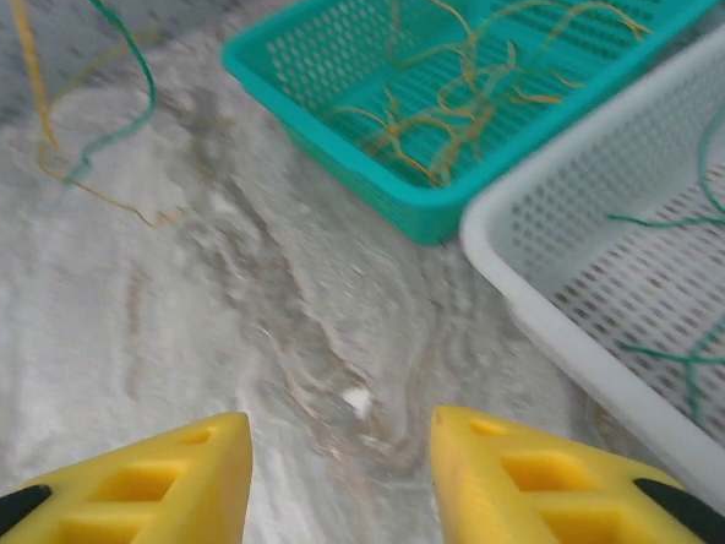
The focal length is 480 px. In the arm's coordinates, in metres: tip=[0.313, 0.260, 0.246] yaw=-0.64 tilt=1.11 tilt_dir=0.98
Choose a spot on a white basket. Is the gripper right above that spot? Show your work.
White basket: at (590, 283)
Where the gripper would land: below the picture
Offset right in the picture ~ 0.161 m
Offset up in the picture ~ 0.161 m
Picture right, in the arm's axes = (cos(yaw), sin(yaw)) = (cos(-0.64), sin(-0.64)) = (0.802, -0.597)
Picture up, in the arm's axes = (-sin(yaw), cos(yaw)) = (0.597, 0.802)
Move = offset right * picture right + offset up * picture up = 0.161 * (0.802, -0.597) + 0.161 * (0.597, 0.802) = (0.225, 0.033) m
Goal = tip + move = (0.313, 0.260) + (0.225, 0.033) = (0.538, 0.293) m
Distance to move = sqrt(0.225**2 + 0.033**2) = 0.227 m
Lined up (within 0.02 m)? 0.227 >= 0.02, so no
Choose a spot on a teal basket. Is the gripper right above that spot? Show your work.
Teal basket: at (315, 59)
Where the gripper would land: below the picture
Offset right in the picture ~ -0.032 m
Offset up in the picture ~ 0.399 m
Picture right, in the arm's axes = (cos(yaw), sin(yaw)) = (cos(-0.64), sin(-0.64)) = (0.802, -0.597)
Picture up, in the arm's axes = (-sin(yaw), cos(yaw)) = (0.597, 0.802)
Move = offset right * picture right + offset up * picture up = -0.032 * (0.802, -0.597) + 0.399 * (0.597, 0.802) = (0.213, 0.339) m
Goal = tip + move = (0.313, 0.260) + (0.213, 0.339) = (0.526, 0.599) m
Distance to move = sqrt(0.213**2 + 0.339**2) = 0.400 m
Lined up (within 0.02 m)? 0.400 >= 0.02, so no
